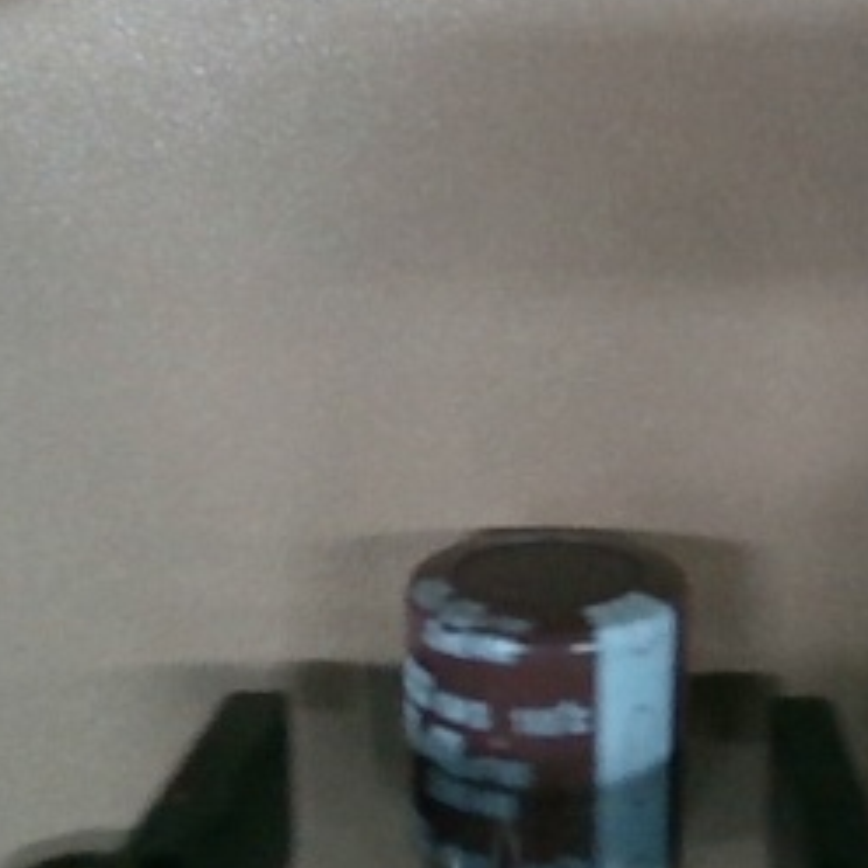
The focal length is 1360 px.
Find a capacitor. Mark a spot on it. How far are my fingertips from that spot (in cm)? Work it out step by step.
Where the fingertips would meet: at (524, 811), depth ≈ 16.4 cm
Capacitor: at (547, 827), depth ≈ 12.8 cm
Ahead = object depth − fingertip depth = 12.8 − 16.4 = -3.6 cm
Right of the fingertips ≈ 0.4 cm
Down from the fingertips ≈ -1.2 cm
Total distance = √(ahead² + right² + down²) = √((-3.6)² + 0.4² + (-1.2)²) = 3.8 cm
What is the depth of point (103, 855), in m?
0.119
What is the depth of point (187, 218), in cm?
15.2
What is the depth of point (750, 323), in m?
0.151
